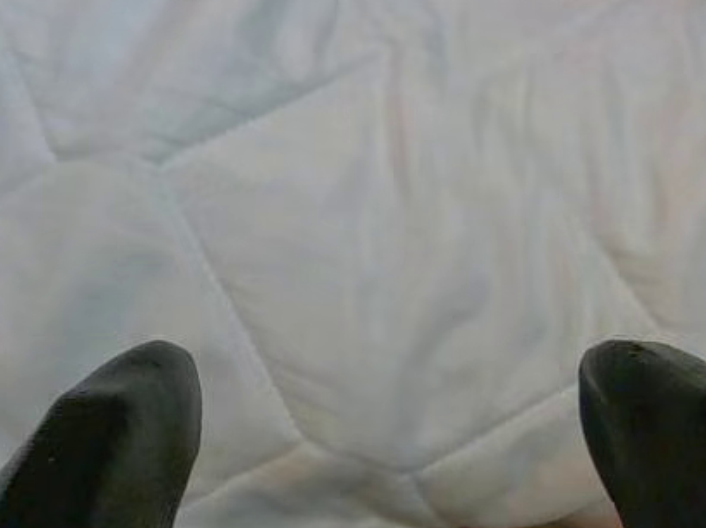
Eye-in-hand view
How far off is the spot at (558,252) from whoever took this picture? No need to be exact. -> 21 centimeters
Tell me the distance between the spot at (437,23) and the spot at (558,252). No need to be exact. -> 9 centimeters
What's the depth to the spot at (347,295)? No need to be exact. -> 20 centimeters
Depth reading at the spot at (437,23)? No need to be exact. -> 24 centimeters
From this vantage point, how far off is the spot at (482,25)? No need to be exact. -> 24 centimeters
What's the depth to the spot at (542,111)? No need to be exact. -> 23 centimeters
